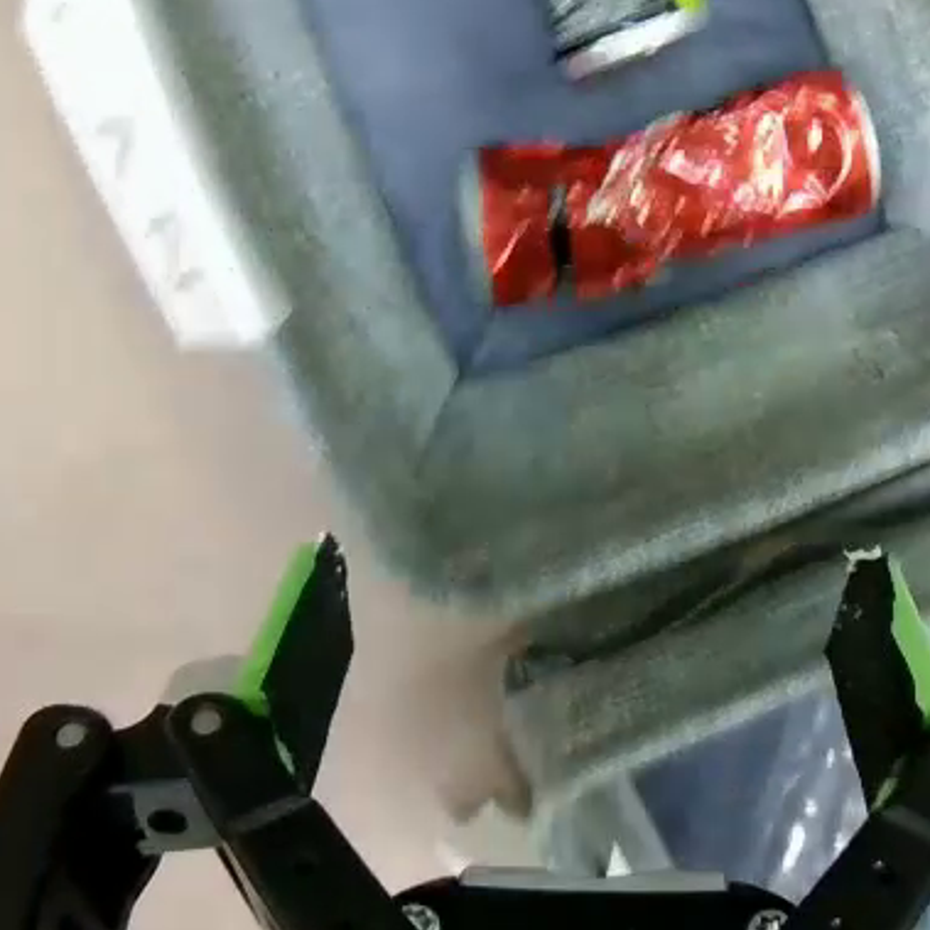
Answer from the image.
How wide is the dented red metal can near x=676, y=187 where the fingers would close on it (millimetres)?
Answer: 42 mm.
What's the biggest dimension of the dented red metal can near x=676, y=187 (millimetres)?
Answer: 122 mm.
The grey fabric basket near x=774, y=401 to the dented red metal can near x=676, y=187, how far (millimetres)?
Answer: 76 mm.
